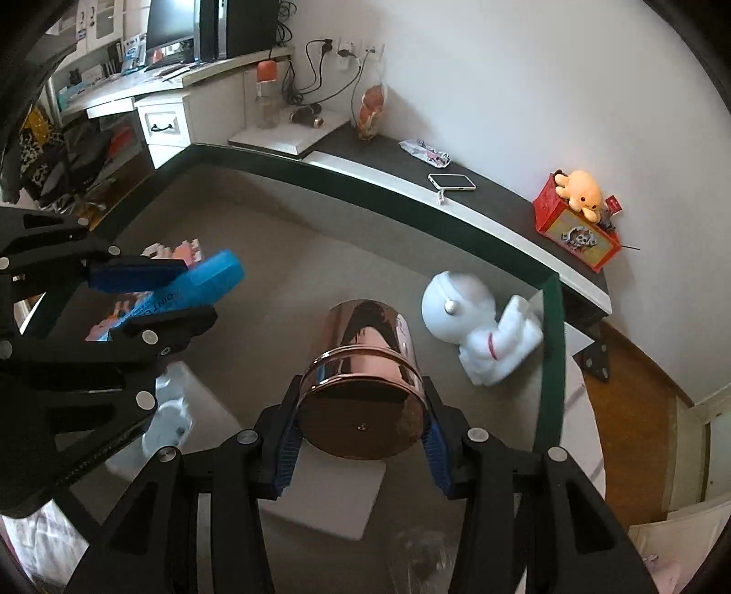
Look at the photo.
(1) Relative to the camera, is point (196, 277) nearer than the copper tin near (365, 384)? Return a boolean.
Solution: false
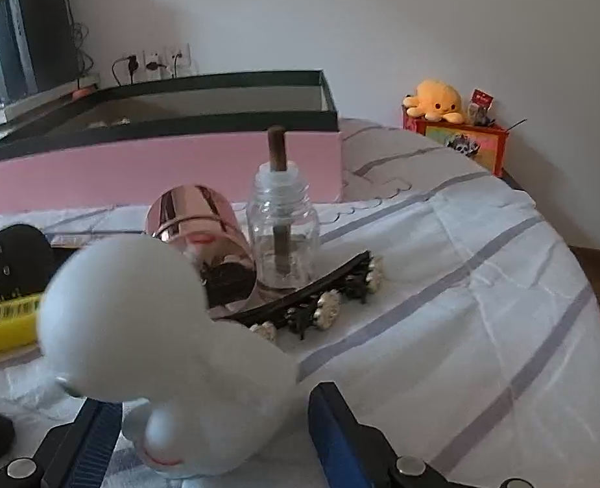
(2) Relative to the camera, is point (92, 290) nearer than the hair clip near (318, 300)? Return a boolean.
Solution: true
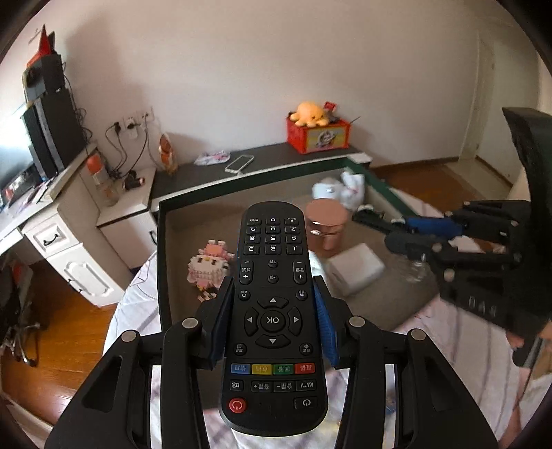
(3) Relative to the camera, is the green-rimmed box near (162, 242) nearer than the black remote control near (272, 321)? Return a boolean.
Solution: false
